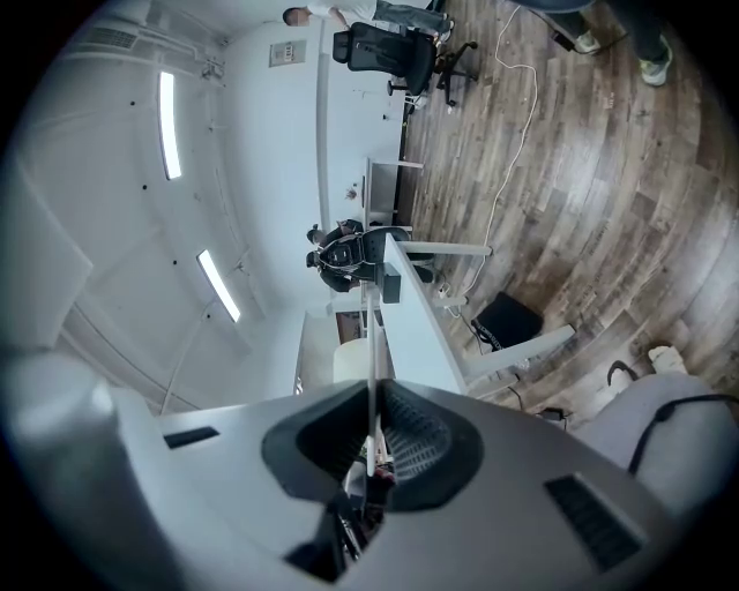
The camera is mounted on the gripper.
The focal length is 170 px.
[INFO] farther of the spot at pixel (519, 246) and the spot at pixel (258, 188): The spot at pixel (258, 188).
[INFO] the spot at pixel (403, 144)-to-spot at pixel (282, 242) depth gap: 0.74 m.
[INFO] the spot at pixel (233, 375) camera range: 2.54 m.
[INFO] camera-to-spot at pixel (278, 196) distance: 2.48 m.
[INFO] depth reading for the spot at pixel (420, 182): 1.98 m.
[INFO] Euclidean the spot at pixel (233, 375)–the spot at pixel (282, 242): 2.68 m.
